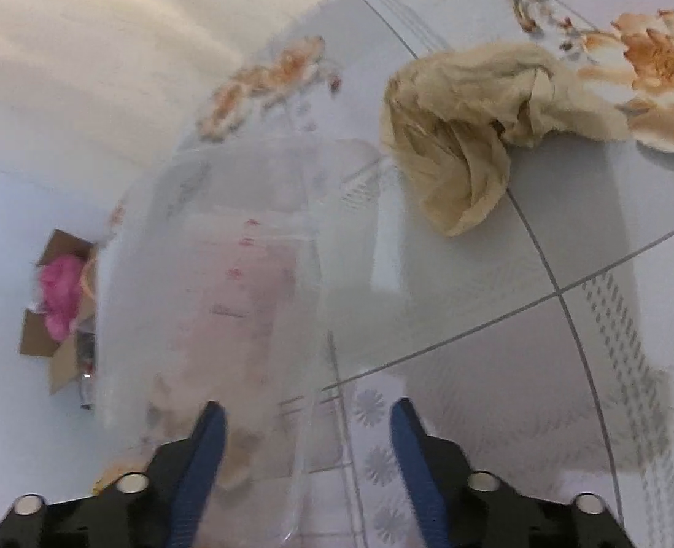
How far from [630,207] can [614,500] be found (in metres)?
0.096

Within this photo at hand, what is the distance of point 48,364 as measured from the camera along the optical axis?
863 mm

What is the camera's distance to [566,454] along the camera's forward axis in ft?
0.304

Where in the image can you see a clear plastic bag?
(239, 258)

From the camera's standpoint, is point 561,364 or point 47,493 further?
point 47,493

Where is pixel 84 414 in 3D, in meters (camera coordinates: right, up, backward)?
(-0.742, -0.395, -0.886)

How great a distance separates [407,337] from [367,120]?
12.4cm

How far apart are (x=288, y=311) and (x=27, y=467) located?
1.096 metres

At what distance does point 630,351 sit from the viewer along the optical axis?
3.60 inches

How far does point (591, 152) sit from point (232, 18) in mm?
806

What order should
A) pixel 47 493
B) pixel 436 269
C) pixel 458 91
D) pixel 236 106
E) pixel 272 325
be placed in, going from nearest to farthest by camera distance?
1. pixel 458 91
2. pixel 436 269
3. pixel 272 325
4. pixel 236 106
5. pixel 47 493

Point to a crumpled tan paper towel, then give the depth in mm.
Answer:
(478,117), 122 mm

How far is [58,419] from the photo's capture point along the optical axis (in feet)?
2.707

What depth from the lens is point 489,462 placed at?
4.19 inches

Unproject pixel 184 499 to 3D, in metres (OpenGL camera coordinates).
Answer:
(-0.035, -0.051, -0.071)

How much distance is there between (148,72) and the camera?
0.722 m

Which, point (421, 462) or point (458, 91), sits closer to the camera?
point (421, 462)

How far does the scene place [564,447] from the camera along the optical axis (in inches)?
3.70

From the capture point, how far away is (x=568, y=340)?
10.6 cm
